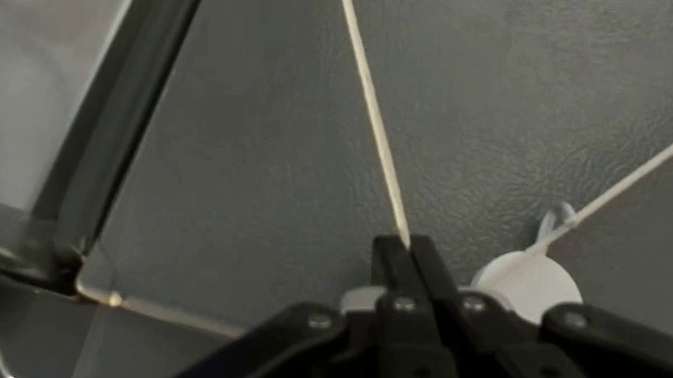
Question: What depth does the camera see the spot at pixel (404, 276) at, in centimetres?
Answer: Its depth is about 14 centimetres.

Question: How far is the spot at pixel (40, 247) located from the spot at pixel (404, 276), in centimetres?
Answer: ~11 centimetres

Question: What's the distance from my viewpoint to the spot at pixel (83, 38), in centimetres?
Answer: Approximately 19 centimetres.

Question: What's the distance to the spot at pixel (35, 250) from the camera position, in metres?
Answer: Depth: 0.17 metres.

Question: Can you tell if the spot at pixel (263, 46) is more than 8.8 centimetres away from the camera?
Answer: Yes.

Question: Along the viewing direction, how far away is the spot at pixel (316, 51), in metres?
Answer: 0.21 metres.

